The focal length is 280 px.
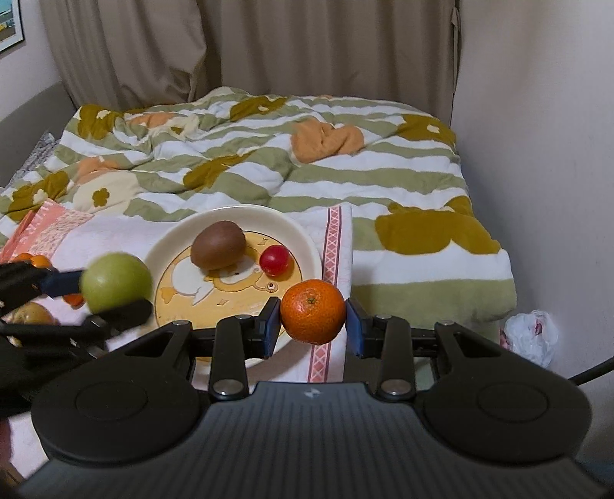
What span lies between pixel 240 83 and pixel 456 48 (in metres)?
1.02

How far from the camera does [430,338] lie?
89 mm

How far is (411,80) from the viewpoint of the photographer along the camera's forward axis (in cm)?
115.4

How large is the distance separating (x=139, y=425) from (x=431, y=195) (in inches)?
27.66

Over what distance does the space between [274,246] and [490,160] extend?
837 mm

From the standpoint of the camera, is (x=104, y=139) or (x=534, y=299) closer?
(x=534, y=299)

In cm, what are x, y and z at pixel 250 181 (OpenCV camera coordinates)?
(-14.5, -13.2, 67.6)

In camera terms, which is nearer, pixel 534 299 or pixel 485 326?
pixel 485 326

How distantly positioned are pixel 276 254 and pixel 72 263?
0.33 metres

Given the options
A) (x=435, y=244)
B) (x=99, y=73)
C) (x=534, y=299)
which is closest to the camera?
(x=435, y=244)

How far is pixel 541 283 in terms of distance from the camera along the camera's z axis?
510 millimetres

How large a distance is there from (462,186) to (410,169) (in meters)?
0.15

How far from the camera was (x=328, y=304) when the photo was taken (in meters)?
0.13

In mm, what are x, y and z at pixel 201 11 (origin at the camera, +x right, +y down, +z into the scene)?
(-497, -1020, 931)

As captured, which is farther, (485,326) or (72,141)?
(72,141)

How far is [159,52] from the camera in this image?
1026 mm

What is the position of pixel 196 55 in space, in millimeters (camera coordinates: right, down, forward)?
(-505, -800, 1013)

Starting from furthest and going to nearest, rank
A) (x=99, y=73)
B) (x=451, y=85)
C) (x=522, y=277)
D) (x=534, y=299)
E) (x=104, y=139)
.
1. (x=99, y=73)
2. (x=451, y=85)
3. (x=104, y=139)
4. (x=522, y=277)
5. (x=534, y=299)

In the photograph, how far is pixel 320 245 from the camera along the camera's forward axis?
33.0 cm

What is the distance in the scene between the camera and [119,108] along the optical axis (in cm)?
124.7

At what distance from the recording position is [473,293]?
381 mm

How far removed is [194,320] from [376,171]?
606mm

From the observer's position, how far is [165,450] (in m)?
0.03
